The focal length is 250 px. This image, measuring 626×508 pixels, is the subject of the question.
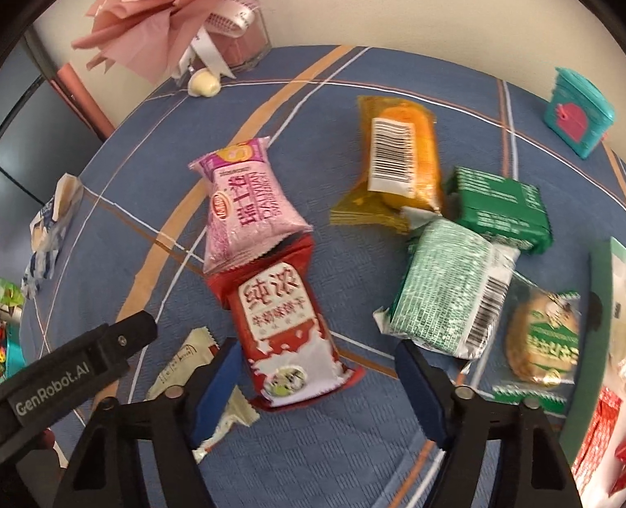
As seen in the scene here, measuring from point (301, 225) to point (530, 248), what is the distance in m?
0.14

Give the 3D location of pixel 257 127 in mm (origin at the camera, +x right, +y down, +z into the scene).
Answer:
(-52, -122, 216)

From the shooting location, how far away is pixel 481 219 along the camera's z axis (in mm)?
114

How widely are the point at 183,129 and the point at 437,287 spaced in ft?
1.04

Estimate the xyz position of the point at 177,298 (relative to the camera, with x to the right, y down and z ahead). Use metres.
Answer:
(-0.094, 0.030, 0.156)

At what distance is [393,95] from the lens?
204mm

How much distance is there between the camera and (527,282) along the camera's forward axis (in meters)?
0.12

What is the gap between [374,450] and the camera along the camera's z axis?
0.10 meters

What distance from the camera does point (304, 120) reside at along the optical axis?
206 millimetres

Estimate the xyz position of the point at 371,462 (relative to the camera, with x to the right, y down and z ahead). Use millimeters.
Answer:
(30, 107, 95)

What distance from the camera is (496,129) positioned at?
6.56 inches

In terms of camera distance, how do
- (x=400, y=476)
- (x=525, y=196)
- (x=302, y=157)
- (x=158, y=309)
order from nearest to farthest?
(x=400, y=476)
(x=525, y=196)
(x=158, y=309)
(x=302, y=157)

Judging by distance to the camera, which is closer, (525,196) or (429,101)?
(525,196)

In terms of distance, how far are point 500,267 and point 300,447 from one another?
0.454ft

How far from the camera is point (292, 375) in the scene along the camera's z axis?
10.2 centimetres

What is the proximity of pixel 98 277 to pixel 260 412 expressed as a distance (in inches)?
8.26

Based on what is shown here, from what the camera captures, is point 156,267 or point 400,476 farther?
point 156,267

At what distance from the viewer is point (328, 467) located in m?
0.10

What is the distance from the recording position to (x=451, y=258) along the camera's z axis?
0.340ft

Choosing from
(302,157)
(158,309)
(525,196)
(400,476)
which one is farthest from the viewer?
(302,157)

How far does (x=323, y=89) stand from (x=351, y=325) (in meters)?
0.23

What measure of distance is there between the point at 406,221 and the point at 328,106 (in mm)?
150
